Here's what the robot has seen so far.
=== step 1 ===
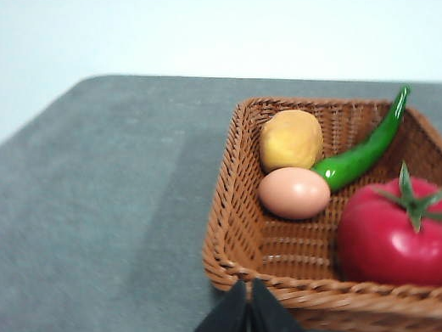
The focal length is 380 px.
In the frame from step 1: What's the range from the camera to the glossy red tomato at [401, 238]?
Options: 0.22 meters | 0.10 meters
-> 0.22 meters
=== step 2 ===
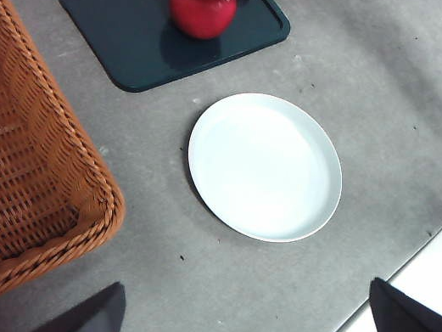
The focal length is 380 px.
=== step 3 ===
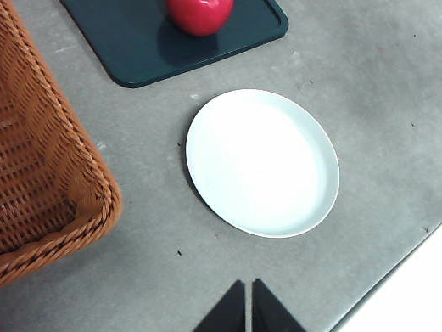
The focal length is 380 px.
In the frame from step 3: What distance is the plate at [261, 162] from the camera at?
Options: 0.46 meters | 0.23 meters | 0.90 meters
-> 0.46 meters
